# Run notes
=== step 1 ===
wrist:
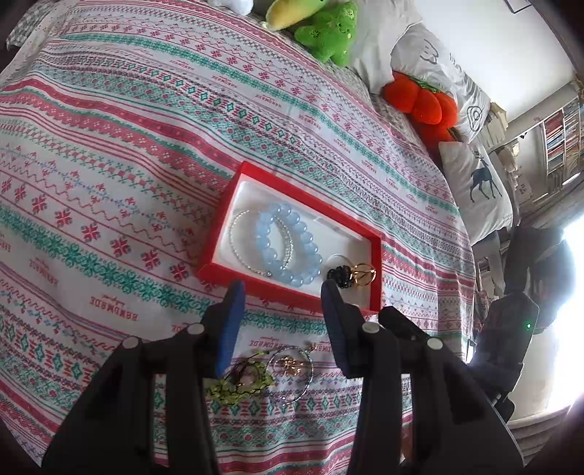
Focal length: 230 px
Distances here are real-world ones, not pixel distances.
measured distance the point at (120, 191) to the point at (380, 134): 45.6 centimeters
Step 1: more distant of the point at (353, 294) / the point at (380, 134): the point at (380, 134)
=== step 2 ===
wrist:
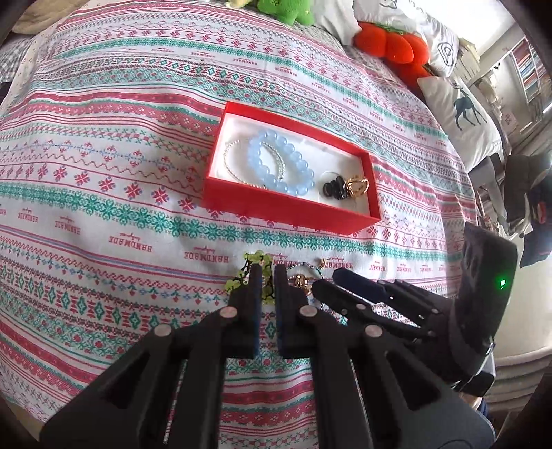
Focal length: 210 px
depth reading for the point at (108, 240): 14.5 centimeters
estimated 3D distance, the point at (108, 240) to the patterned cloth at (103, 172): 6.8 centimeters
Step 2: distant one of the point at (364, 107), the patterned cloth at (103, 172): the point at (364, 107)
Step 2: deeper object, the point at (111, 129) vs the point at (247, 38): the point at (247, 38)
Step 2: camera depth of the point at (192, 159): 20.7 centimeters
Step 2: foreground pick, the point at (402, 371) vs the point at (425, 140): the point at (402, 371)
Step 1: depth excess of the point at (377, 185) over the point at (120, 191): 23.9 centimeters
